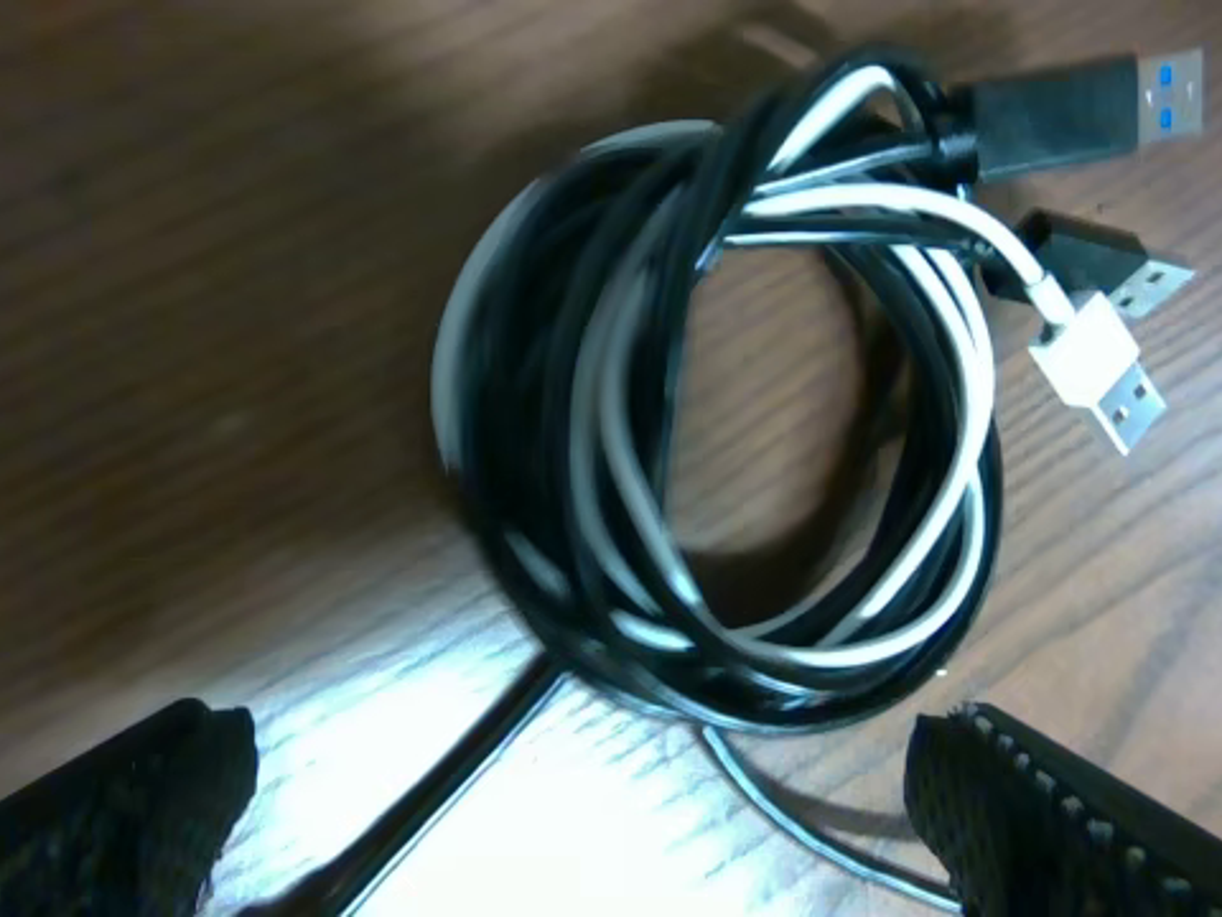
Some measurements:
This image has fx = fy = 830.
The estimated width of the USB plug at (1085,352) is 14 millimetres.
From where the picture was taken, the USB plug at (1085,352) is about 131 millimetres away.
